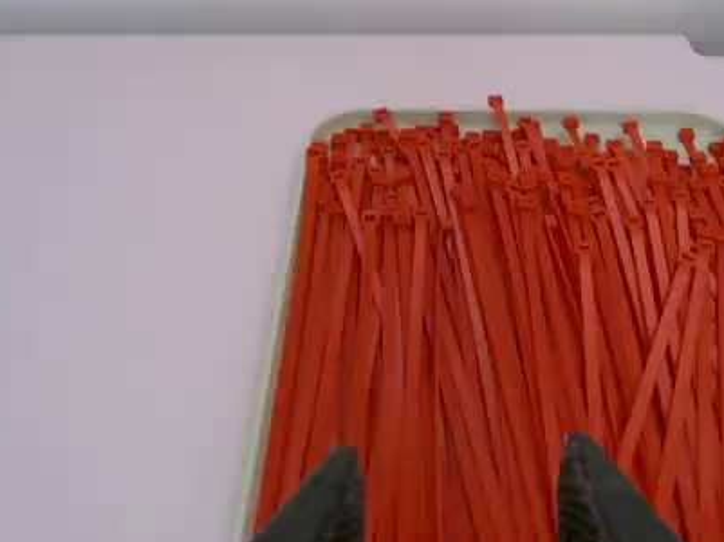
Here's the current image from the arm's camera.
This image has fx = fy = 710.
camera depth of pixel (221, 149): 17 inches
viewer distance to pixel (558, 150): 16 inches
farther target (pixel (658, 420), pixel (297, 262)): Pixel (297, 262)
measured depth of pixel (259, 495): 11 inches
